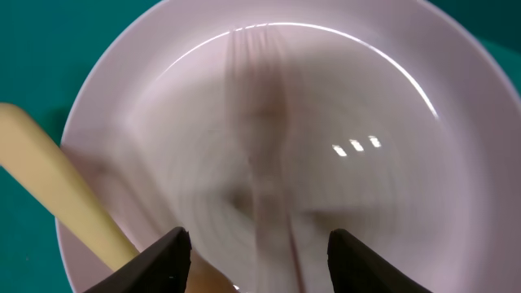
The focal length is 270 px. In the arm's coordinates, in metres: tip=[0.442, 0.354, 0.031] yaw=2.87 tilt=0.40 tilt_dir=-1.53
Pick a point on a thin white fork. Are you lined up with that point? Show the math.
Thin white fork: pixel (256, 94)
Where the gripper would land: (265, 219)
Error right in the image ~ -0.004 m
Error up in the image ~ 0.056 m
Image right, in the arm's axes = (cos(yaw), sin(yaw)) = (cos(2.87), sin(2.87)) = (-0.963, 0.268)
Image up, in the arm's axes = (-sin(yaw), cos(yaw)) = (-0.268, -0.963)
Move = error right * image right + error up * image up = -0.004 * (-0.963, 0.268) + 0.056 * (-0.268, -0.963) = (-0.011, -0.055) m
Goal = tip + move = (0.442, 0.354) + (-0.011, -0.055) = (0.431, 0.299) m
Distance to move = sqrt((-0.011)**2 + (-0.055)**2) = 0.056 m
Lined up (within 0.02 m)? 0.056 >= 0.02, so no
